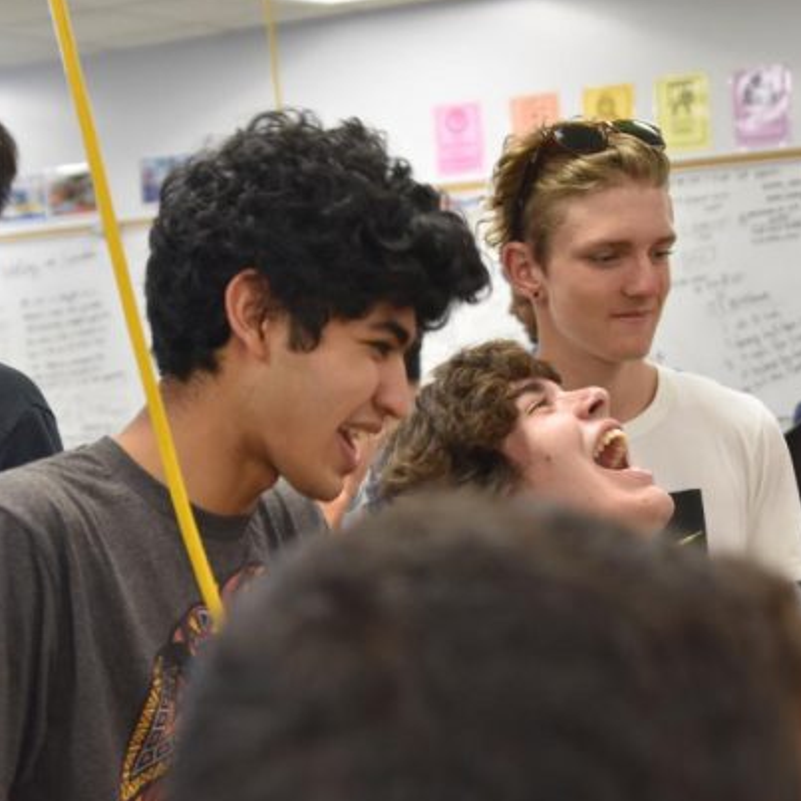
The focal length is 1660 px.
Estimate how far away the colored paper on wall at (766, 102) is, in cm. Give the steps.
Endpoints: (761, 66), (761, 148)
Physical span ≈ 29.6 cm
Span in the image = 148 − 66 = 82 px
Distance from the camera = focal length × physical span ÷ span in the image = 1660 × 29.6 ÷ 82 = 599.2 cm
